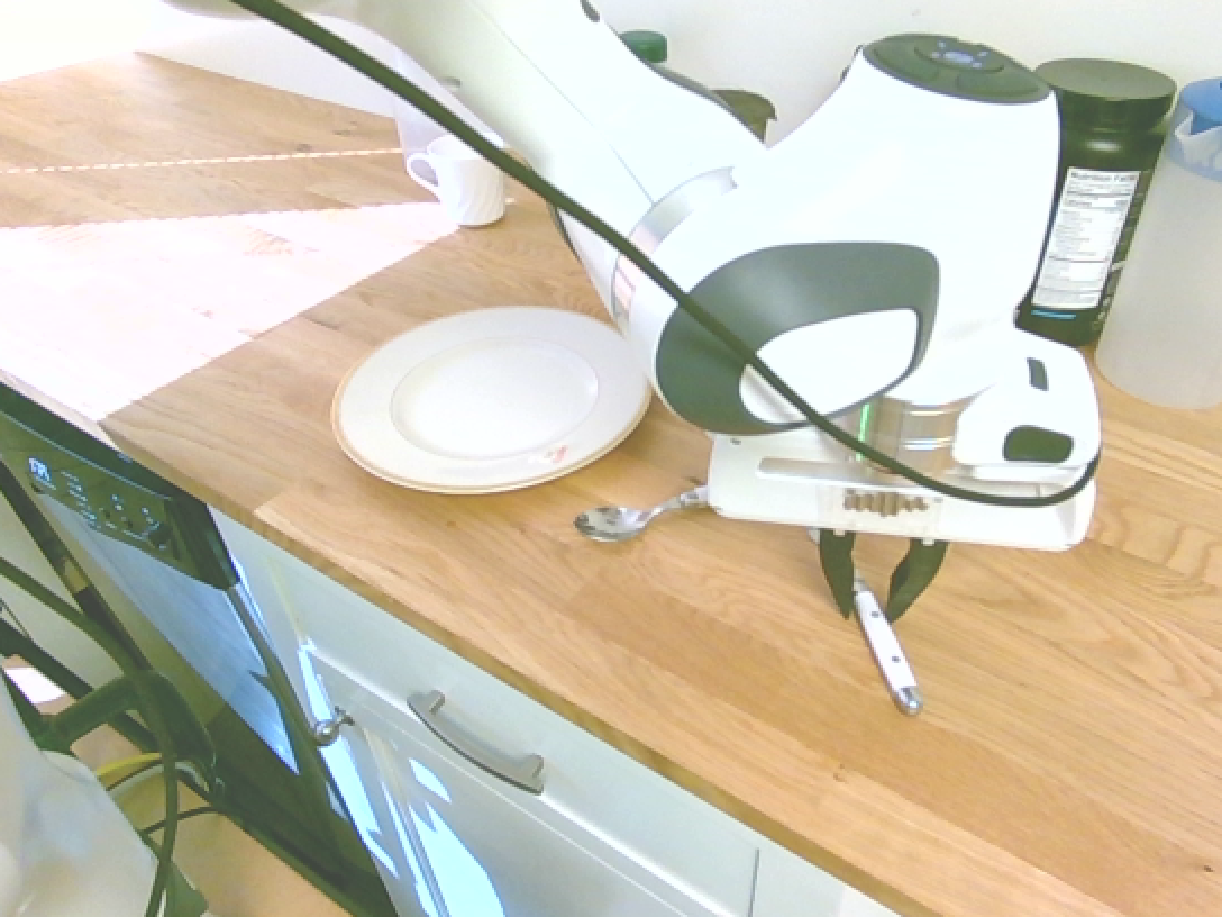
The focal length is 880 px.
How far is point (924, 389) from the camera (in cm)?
37.1
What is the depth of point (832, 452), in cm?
44.3
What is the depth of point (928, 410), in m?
0.378
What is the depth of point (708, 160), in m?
0.332
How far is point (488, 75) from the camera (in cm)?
32.5
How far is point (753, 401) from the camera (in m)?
0.315
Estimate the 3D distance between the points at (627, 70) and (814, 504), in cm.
23.6
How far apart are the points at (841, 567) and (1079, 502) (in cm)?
14.0
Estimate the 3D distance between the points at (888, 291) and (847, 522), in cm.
19.9
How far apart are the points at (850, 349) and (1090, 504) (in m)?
0.190
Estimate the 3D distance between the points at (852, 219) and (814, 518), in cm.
21.3
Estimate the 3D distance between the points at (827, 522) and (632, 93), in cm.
24.3
